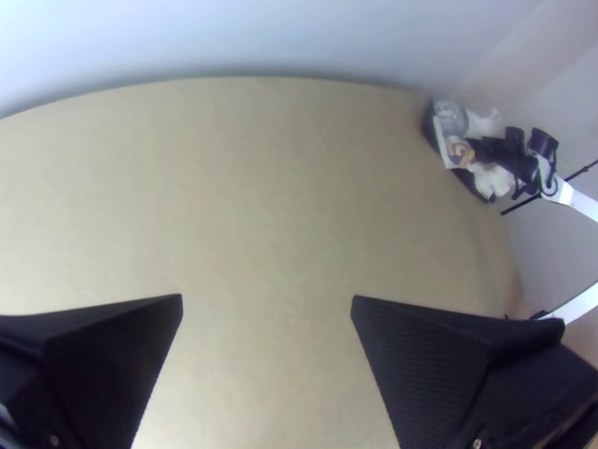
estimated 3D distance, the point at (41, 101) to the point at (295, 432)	71.5 centimetres
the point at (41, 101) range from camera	35.2 centimetres
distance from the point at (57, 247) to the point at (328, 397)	38.0 centimetres
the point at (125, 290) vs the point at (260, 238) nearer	the point at (125, 290)
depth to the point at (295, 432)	28.3 centimetres
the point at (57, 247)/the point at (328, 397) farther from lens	the point at (328, 397)
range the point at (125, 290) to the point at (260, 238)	17.5 centimetres
